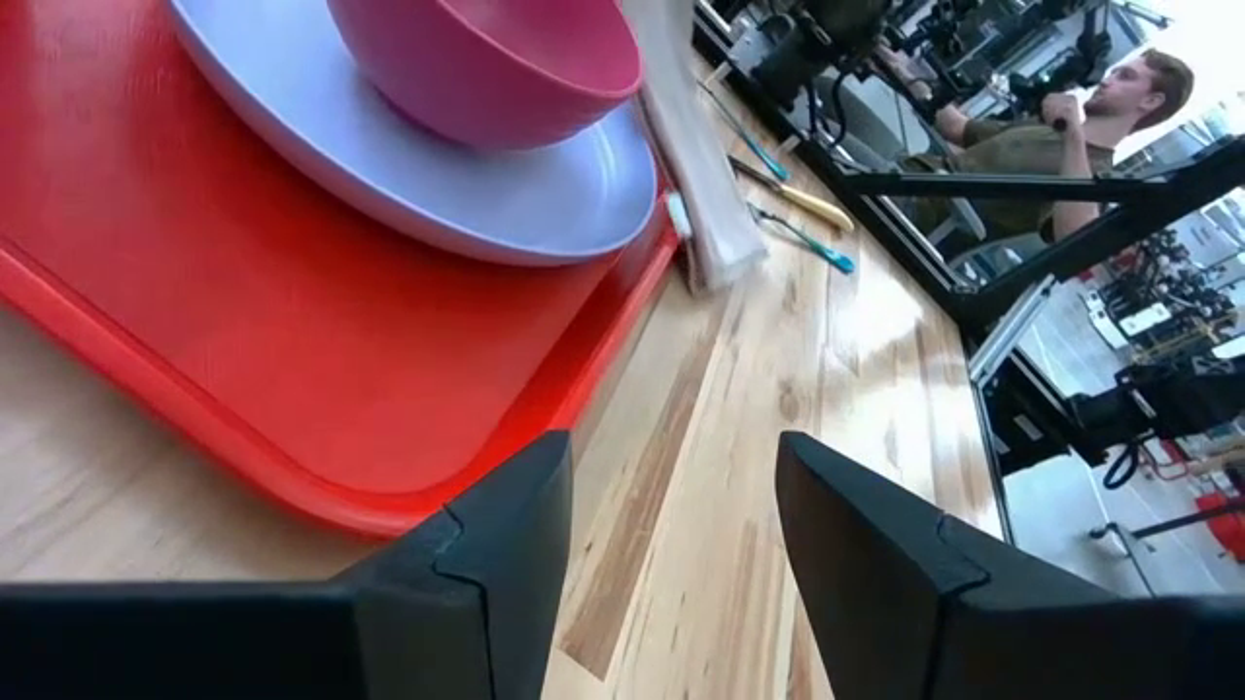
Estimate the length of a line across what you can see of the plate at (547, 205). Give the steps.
Actual size ≈ 20.2 cm
Edge pixels: (194, 61), (649, 215)
Apparent size = √((649 - 194)² + (215 - 61)²) = 480 px
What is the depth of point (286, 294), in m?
0.214
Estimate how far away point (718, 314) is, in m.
0.407
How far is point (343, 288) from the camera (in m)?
0.230
